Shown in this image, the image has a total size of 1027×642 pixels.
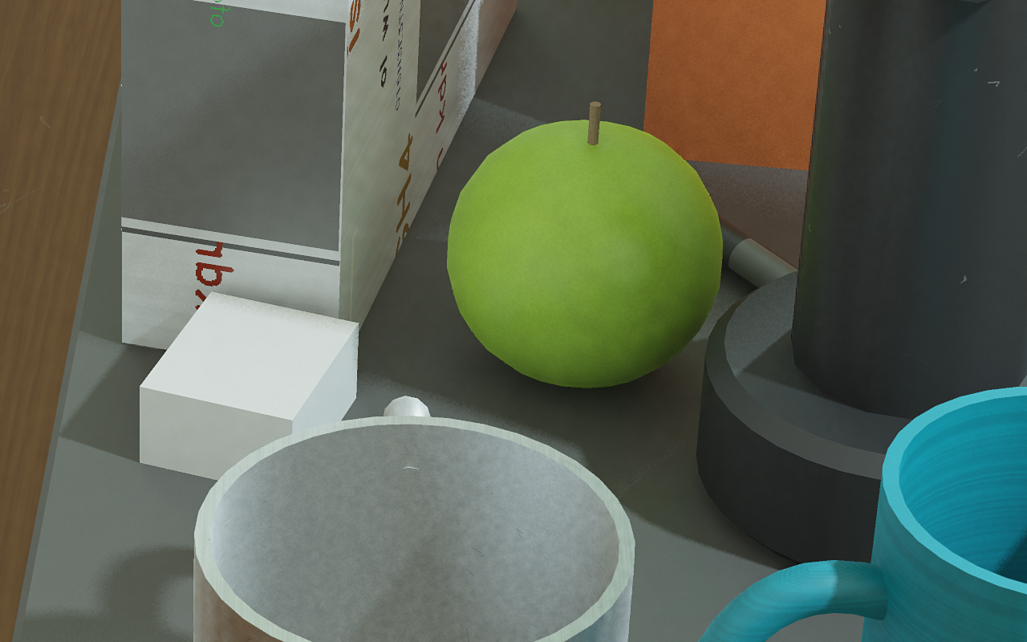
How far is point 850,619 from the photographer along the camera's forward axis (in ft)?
2.802

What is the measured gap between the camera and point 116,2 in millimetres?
2512

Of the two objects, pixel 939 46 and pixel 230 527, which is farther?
pixel 939 46

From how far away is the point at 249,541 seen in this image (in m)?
0.768

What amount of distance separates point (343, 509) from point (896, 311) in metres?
0.139

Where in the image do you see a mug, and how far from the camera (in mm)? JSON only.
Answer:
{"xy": [411, 539], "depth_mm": 789}

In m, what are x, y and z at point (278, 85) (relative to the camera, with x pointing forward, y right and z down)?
(0.887, -0.054, -0.054)

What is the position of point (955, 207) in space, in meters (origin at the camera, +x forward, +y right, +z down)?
(0.831, 0.094, -0.024)

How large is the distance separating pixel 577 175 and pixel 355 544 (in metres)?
0.142

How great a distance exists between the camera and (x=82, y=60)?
244.3 centimetres

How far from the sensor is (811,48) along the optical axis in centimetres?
100.3

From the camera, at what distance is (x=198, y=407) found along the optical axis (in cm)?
87.8

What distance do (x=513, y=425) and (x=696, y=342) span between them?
0.196 ft

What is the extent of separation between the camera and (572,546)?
77.1 centimetres

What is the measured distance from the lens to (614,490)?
89.2cm

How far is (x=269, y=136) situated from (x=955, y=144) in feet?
0.543

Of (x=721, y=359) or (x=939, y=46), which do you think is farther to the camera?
(x=721, y=359)

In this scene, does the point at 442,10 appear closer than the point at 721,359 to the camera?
No
